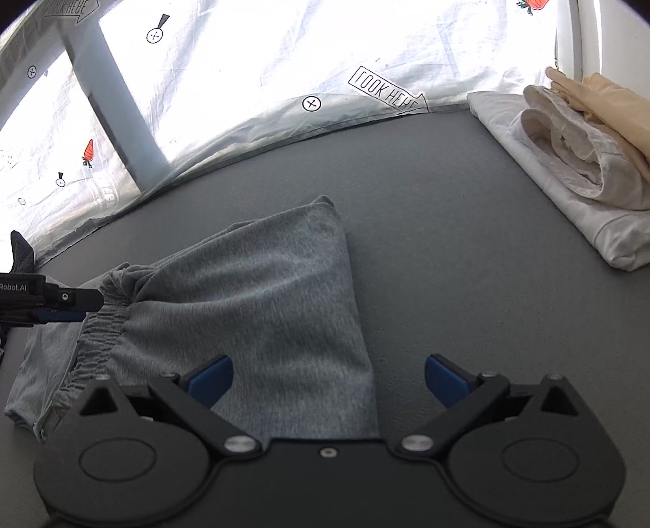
the waistband at (102, 337) depth:
7.5 inches
depth order the surface at (196, 184) vs the surface at (221, 72) - farther:
the surface at (196, 184)
farther one between the surface at (267, 137) and the surface at (505, 250):
the surface at (267, 137)
the surface at (348, 169) observed depth:
13.0 inches
measured depth of the surface at (458, 61):
14.1 inches
the waistband at (102, 337) to the surface at (89, 297) dist:
1.8 inches
